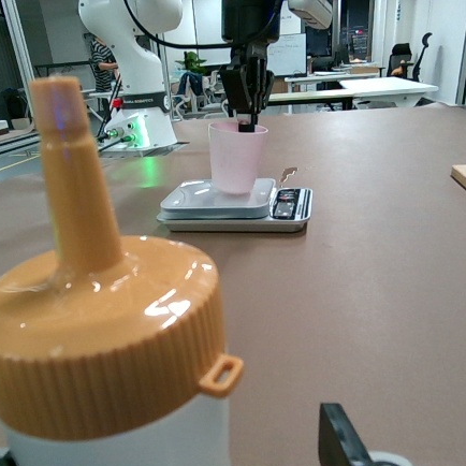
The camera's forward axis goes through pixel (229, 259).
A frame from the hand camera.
**To reach the cup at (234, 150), what x, y, z offset in millimetres should be added to the fingertip position? Axes are the camera's: x forward, y right, z up.**
(373, 18, 200)

